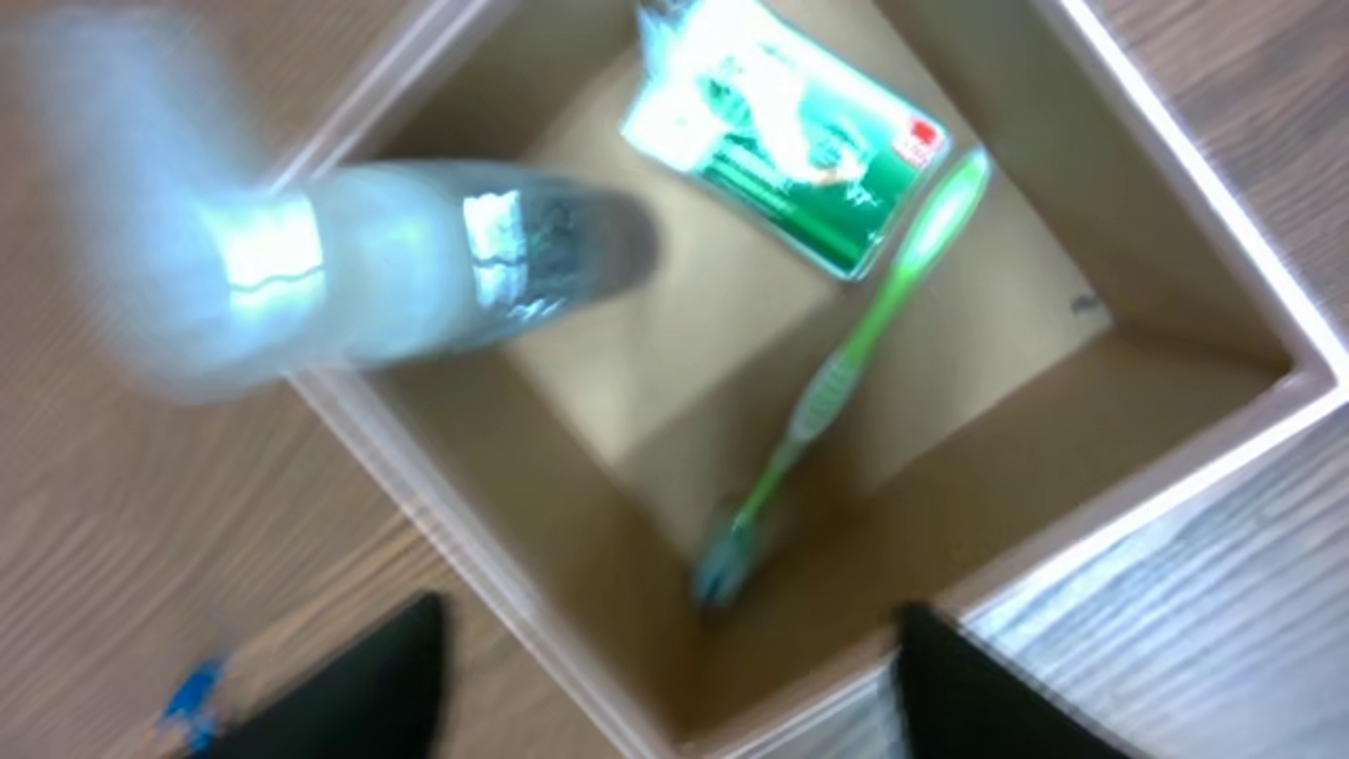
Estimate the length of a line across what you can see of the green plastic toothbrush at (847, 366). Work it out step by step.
True size: about 19.6 cm
Endpoints: (701, 604), (982, 148)
Apparent size = sqrt((982 - 701)^2 + (604 - 148)^2) = 536 px
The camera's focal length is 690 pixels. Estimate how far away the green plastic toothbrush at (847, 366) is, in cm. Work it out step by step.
Depth = focal length * true size / apparent size = 690 * 19.6 / 536 = 25.2 cm
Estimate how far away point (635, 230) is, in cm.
25.8
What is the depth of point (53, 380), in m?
0.323
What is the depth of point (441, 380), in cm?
21.6
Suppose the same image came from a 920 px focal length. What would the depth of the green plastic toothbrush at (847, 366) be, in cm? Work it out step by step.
Depth = focal length * true size / apparent size = 920 * 19.6 / 536 = 33.6 cm
